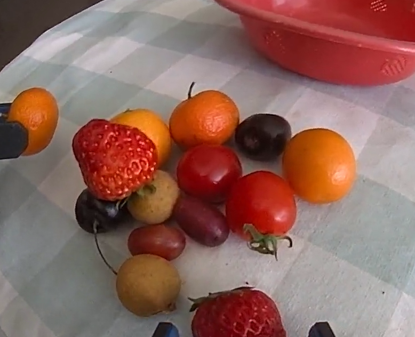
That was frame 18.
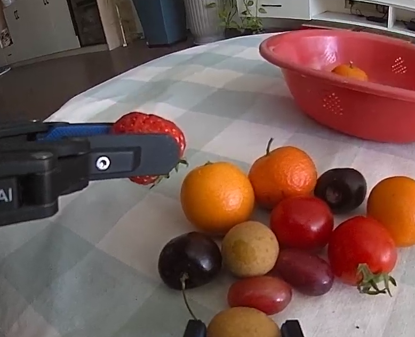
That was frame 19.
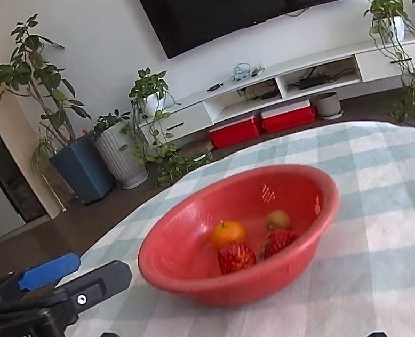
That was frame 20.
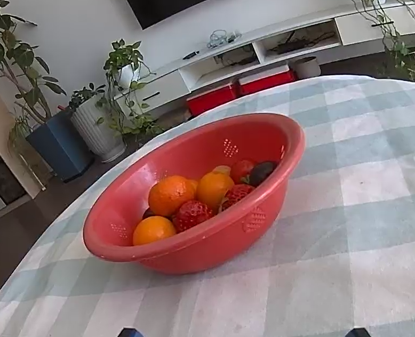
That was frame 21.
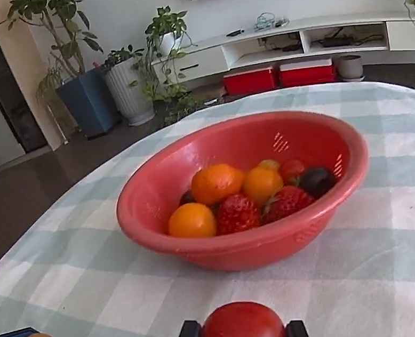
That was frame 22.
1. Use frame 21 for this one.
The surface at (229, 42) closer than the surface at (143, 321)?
nope
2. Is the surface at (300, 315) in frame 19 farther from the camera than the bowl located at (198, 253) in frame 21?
nope
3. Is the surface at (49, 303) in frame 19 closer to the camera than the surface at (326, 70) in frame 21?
yep
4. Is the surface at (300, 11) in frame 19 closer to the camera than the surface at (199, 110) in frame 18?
nope
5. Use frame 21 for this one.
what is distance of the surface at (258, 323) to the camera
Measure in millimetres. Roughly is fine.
approximately 174 millimeters
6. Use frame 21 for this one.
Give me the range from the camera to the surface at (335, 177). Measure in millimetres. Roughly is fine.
approximately 261 millimeters
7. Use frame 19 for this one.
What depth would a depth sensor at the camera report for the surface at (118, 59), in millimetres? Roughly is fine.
approximately 2545 millimeters
